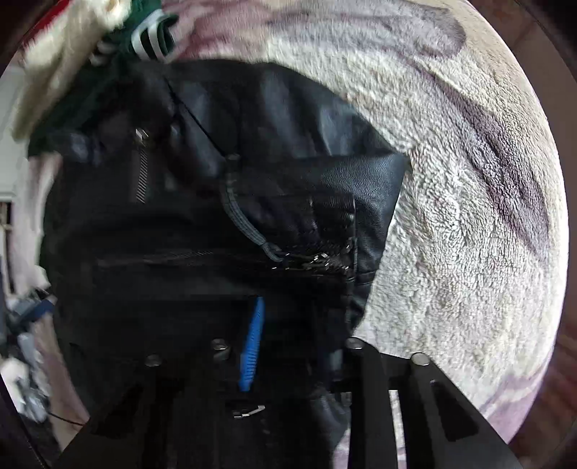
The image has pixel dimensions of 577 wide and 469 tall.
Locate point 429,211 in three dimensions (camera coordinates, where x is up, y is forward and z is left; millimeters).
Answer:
(21, 122, -92)

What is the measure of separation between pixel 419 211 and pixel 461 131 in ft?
0.277

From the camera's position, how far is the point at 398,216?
0.127 m

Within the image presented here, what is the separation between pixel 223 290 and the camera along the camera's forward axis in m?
0.116

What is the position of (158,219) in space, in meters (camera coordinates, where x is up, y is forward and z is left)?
(0.014, 0.111, 0.074)

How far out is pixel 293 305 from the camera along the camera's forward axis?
11.4 centimetres

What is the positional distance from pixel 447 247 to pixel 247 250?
0.128m

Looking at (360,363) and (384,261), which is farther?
(384,261)

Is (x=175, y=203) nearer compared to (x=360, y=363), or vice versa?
(x=360, y=363)

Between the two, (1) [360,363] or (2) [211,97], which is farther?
(2) [211,97]

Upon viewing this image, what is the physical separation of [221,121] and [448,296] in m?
0.187

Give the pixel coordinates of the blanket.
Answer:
(469,224)

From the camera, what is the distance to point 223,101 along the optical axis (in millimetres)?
115

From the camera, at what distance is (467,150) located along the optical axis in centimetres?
11.6

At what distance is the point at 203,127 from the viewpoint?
0.114m

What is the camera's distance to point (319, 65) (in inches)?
5.22

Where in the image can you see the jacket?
(224, 202)

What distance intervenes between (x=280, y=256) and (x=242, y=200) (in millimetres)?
32

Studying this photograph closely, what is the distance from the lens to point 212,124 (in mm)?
115
